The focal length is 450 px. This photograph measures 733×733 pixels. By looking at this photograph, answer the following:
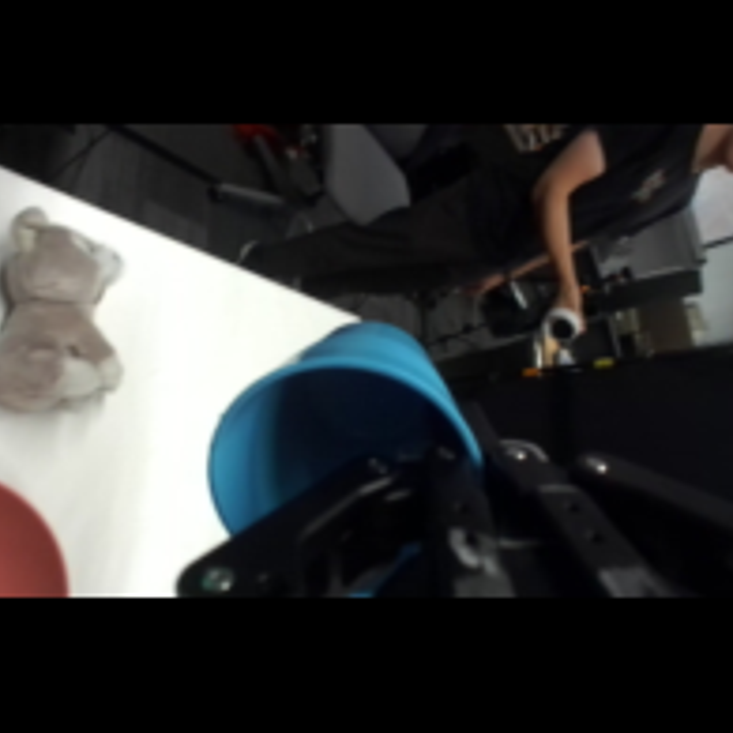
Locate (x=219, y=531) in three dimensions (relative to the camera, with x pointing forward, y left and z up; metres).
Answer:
(0.429, 0.137, -0.155)

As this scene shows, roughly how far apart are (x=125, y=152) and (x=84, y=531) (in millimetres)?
1134

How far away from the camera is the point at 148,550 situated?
14.68 inches

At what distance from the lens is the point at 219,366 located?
46.6cm

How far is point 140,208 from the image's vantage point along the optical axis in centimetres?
116.6

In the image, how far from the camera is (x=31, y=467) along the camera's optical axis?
0.321 meters

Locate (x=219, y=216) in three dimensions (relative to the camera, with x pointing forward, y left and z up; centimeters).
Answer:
(136.1, 43.4, 44.8)

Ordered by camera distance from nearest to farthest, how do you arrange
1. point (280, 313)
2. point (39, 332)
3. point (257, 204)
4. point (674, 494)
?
1. point (674, 494)
2. point (39, 332)
3. point (280, 313)
4. point (257, 204)

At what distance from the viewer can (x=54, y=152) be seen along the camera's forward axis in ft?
3.362

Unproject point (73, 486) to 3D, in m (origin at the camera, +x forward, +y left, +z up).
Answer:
(0.339, 0.215, -0.089)

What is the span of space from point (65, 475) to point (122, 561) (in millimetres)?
80

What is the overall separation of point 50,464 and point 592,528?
366mm

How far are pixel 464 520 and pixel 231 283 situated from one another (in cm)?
45.9

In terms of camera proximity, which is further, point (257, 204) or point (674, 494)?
point (257, 204)

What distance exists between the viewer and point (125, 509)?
14.37 inches

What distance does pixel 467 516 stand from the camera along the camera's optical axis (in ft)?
0.289

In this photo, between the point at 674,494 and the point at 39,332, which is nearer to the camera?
the point at 674,494

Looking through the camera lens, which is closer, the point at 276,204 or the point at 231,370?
the point at 231,370

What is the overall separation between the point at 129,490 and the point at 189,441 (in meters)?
0.066

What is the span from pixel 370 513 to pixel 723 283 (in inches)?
132.91

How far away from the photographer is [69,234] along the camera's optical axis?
0.321 m

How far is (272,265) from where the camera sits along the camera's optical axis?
130.0 cm

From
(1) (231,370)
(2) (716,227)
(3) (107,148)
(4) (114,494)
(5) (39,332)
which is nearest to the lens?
(5) (39,332)
